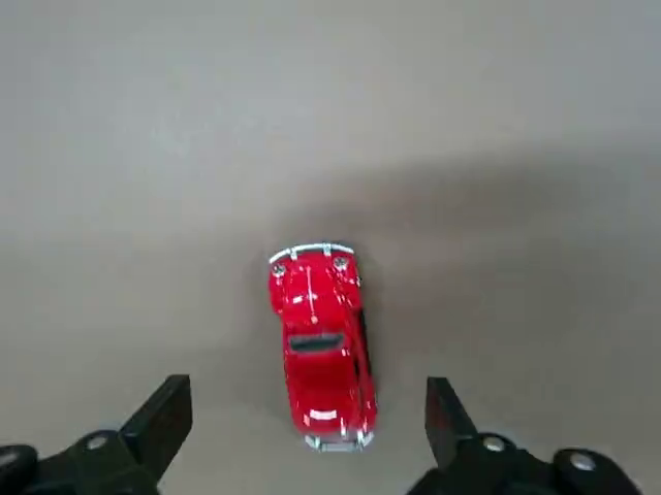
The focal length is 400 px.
Please find the distance between the car and the gripper's fingertips.
A) 1.7 cm
B) 3.1 cm
B) 3.1 cm
